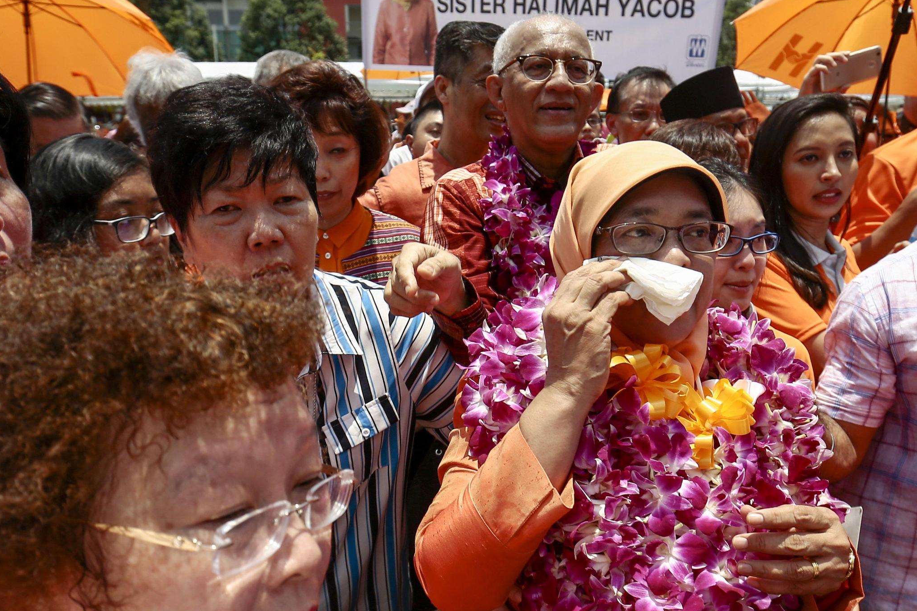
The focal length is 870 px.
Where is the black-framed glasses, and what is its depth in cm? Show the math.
Location: (658, 236)
Opposite edges: (596, 233), (728, 236)
Size in pixels = sqrt((728 - 596)^2 + (236 - 233)^2) = 132 px
Actual size ≈ 14.1 cm
Depth = focal length * actual size / size in pixels = 870 * 14.1 / 132 = 92.9 cm
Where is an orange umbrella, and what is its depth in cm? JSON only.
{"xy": [18, 19], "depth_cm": 249.2}
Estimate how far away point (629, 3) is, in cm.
265.4
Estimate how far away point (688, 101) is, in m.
1.939
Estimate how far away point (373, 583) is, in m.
1.034
